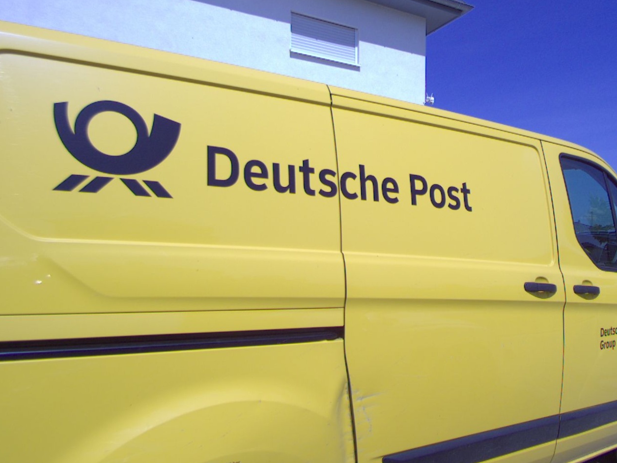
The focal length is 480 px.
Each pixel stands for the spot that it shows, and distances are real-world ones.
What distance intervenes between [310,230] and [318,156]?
0.23m

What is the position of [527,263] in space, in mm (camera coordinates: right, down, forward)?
(1009, 142, 2138)

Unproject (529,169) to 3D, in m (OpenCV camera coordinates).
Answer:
(1.07, -0.29, 2.25)

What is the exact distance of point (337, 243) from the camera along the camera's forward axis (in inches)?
57.9

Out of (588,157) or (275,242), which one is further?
(588,157)

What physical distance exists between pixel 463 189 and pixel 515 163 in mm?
382

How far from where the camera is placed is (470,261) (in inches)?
76.7

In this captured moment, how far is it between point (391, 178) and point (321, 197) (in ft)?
1.46

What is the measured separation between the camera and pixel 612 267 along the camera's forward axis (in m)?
2.49

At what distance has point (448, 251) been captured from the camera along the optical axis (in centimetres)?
190

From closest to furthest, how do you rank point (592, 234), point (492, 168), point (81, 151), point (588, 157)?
point (81, 151), point (492, 168), point (592, 234), point (588, 157)

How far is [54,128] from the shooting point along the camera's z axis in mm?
1495

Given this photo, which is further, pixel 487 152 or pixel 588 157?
pixel 588 157

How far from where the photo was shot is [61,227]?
1423mm

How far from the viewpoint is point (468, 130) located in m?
2.09

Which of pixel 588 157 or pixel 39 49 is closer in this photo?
pixel 39 49

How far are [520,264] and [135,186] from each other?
5.32ft

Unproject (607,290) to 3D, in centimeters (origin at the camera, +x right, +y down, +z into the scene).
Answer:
(160, 30, 244)

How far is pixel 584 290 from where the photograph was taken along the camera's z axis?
2.29 meters

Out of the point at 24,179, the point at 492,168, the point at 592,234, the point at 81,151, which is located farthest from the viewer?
the point at 592,234

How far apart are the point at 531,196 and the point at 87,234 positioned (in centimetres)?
189

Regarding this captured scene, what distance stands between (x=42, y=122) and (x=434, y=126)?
1.44 m

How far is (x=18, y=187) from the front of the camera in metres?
1.40
